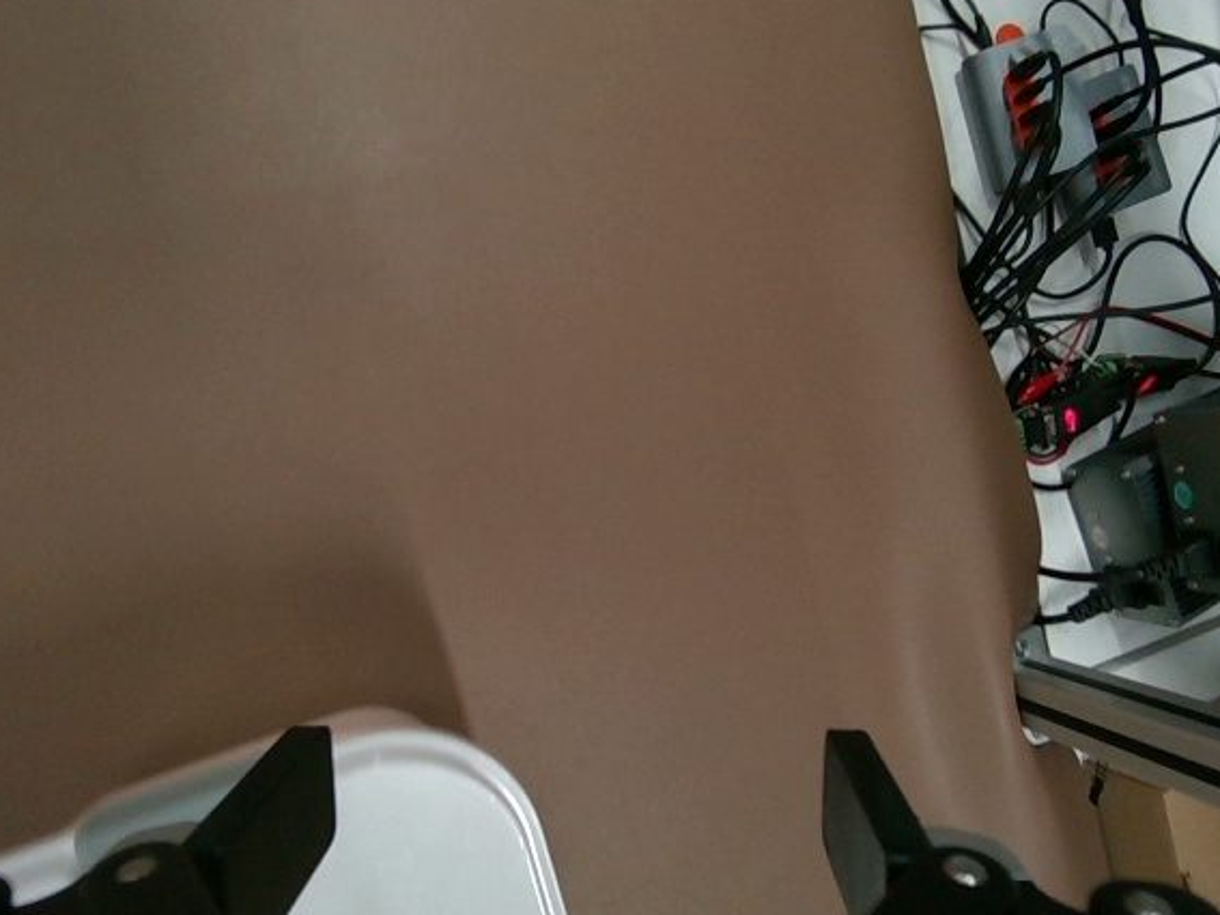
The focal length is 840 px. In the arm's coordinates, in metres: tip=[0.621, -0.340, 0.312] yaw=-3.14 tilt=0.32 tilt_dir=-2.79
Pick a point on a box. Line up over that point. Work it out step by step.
Box: pixel (399, 851)
Going straight down, the gripper lands at: (448, 583)
Gap right in the image ~ -0.032 m
Gap up in the image ~ -0.081 m
Image right, in the arm's axes = (cos(yaw), sin(yaw)) = (cos(-3.14), sin(-3.14)) = (-1.000, -0.002)
Image up, in the arm's axes = (-sin(yaw), cos(yaw)) = (0.002, -1.000)
Move = gap right * image right + gap up * image up = -0.032 * (-1.000, -0.002) + (-0.081) * (0.002, -1.000) = (0.032, 0.081) m
New position = tip + move = (0.621, -0.340) + (0.032, 0.081) = (0.653, -0.259) m
Length of the move = sqrt(0.032**2 + 0.081**2) = 0.087 m
Lined up already (within 0.02 m)? 0.087 >= 0.02, so no
